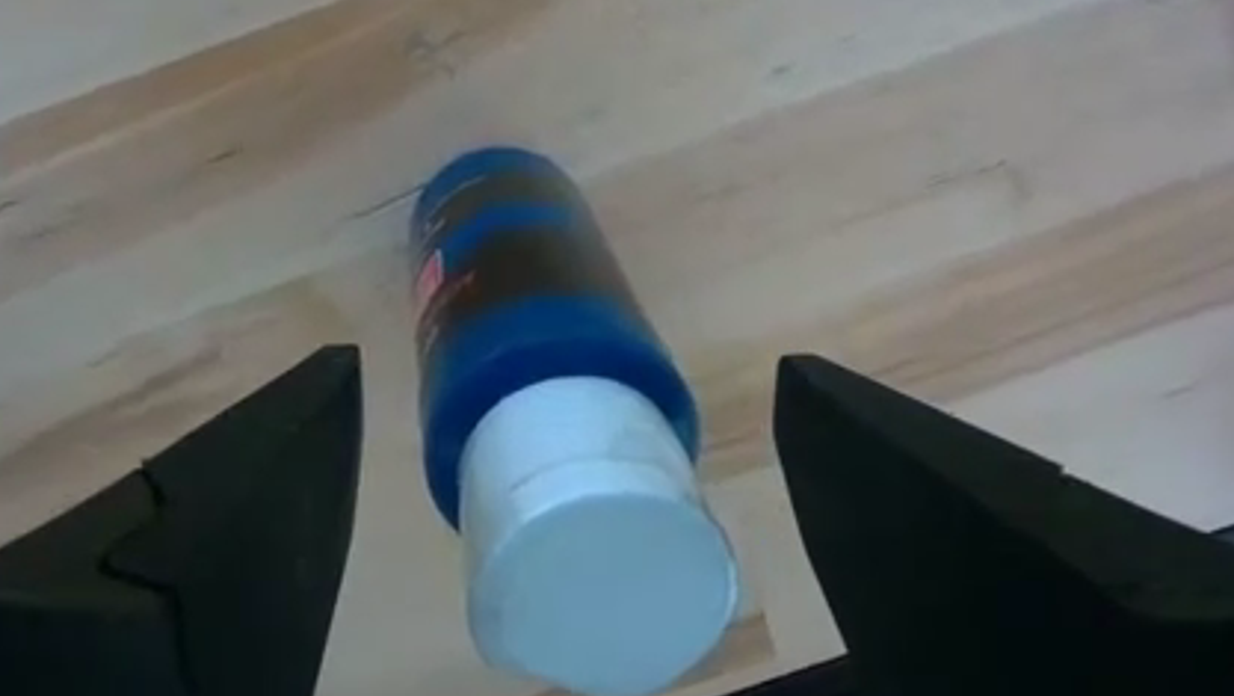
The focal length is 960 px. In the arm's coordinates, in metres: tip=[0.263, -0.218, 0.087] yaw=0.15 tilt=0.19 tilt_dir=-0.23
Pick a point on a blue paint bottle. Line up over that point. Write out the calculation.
Blue paint bottle: pixel (537, 315)
Spot straight below the gripper: (573, 388)
Error right in the picture ≈ -0.002 m
Error up in the picture ≈ 0.004 m
Picture right, in the arm's axes = (cos(yaw), sin(yaw)) = (cos(0.15), sin(0.15)) = (0.989, 0.149)
Picture up, in the arm's axes = (-sin(yaw), cos(yaw)) = (-0.149, 0.989)
Move = error right * picture right + error up * picture up = -0.002 * (0.989, 0.149) + 0.004 * (-0.149, 0.989) = (-0.003, 0.004) m
New position = tip + move = (0.263, -0.218) + (-0.003, 0.004) = (0.260, -0.214) m
Length of the move = sqrt((-0.003)^2 + 0.004^2) = 0.005 m
Lined up already (within 0.02 m)? 0.005 < 0.02, so yes
